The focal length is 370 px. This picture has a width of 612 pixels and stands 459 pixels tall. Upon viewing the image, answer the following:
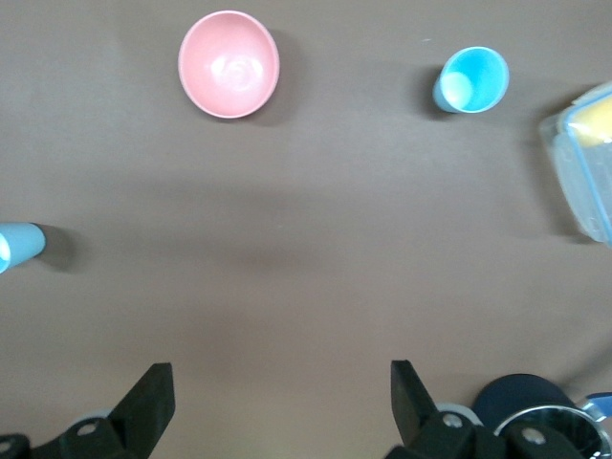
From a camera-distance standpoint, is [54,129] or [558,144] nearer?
[558,144]

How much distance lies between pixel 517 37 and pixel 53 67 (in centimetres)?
68.4

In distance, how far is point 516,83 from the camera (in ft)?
1.698

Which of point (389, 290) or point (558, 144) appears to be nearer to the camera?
point (558, 144)

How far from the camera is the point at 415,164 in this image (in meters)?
0.551

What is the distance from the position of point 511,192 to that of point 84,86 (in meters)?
0.668

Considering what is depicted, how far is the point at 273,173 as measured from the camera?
1.867ft

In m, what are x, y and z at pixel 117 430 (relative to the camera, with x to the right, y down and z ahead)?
(-0.058, 0.060, 0.110)

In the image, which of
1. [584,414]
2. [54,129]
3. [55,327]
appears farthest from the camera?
[55,327]

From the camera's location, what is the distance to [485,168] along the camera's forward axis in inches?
21.41

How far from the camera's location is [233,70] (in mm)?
537

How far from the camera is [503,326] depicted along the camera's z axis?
590mm

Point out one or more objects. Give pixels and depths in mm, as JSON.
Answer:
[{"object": "pale cup", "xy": [18, 247], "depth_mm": 548}]

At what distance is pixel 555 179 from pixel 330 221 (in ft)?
1.104

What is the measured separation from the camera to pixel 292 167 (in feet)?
1.855

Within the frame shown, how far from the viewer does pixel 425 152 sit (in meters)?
0.546

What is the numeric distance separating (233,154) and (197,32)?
0.171 metres

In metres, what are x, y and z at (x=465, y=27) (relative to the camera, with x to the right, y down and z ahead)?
(0.218, -0.283, 0.509)
